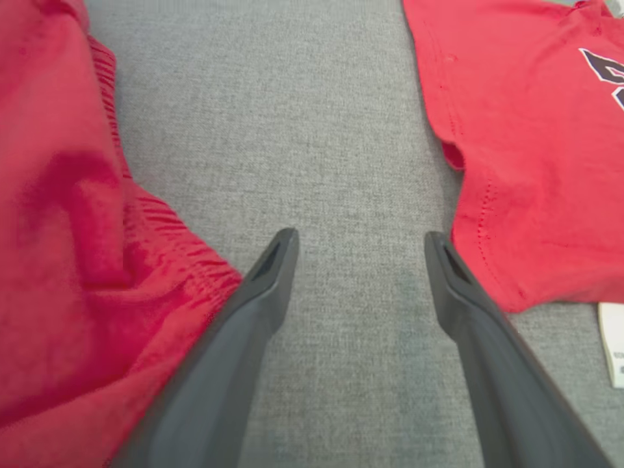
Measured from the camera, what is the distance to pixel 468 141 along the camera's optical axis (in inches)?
5.63

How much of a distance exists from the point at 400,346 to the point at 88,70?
12.5 cm

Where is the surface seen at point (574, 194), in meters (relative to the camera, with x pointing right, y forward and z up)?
(0.123, 0.133, 0.018)

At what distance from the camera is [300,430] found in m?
0.093

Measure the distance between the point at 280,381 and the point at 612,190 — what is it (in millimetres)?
173

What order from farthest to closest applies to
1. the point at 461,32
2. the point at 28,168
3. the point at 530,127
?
the point at 461,32
the point at 530,127
the point at 28,168

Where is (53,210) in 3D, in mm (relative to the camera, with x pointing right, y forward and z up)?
(-52, 69, 5)

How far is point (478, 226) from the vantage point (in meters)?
0.117

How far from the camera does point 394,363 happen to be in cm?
10.1

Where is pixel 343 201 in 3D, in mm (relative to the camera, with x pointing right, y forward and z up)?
(13, 127, 13)

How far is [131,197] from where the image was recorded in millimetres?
102

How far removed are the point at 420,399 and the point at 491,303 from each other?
1.78 inches

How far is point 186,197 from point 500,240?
0.403 ft

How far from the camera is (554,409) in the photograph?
0.165 feet

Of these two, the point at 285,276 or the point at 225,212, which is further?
the point at 225,212

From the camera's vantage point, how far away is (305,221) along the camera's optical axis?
0.400ft

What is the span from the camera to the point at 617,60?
208 millimetres

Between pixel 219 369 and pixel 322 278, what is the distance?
5.2 cm

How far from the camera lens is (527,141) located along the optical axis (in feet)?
0.486

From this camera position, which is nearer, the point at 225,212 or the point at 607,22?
the point at 225,212

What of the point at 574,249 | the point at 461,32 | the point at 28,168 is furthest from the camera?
the point at 461,32

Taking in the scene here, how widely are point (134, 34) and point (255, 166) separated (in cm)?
11.8

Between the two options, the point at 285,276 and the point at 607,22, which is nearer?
the point at 285,276
